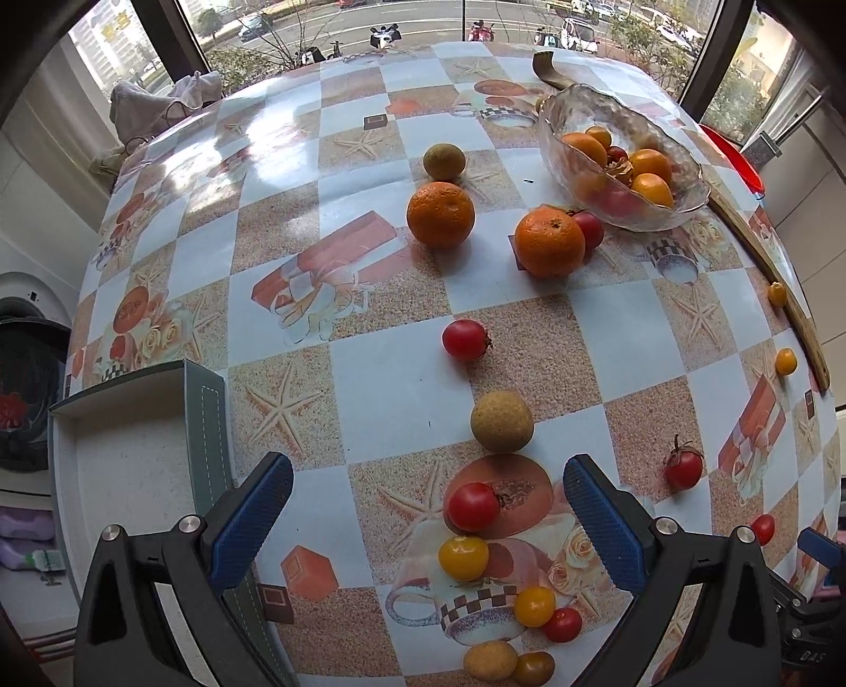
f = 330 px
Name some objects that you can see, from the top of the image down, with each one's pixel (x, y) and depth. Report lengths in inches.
clear glass bowl: [579, 107]; 6.8 in
orange tangerine: [587, 144]; 6.3 in
red cherry tomato: [615, 154]; 6.9 in
orange tangerine: [651, 186]; 6.0 in
red cherry tomato: [591, 228]; 6.3 in
red cherry tomato: [467, 340]; 5.8 in
red cherry tomato: [683, 469]; 4.8 in
red cherry tomato: [474, 507]; 4.9 in
yellow cherry tomato: [463, 558]; 4.7 in
yellow cherry tomato: [534, 606]; 4.4 in

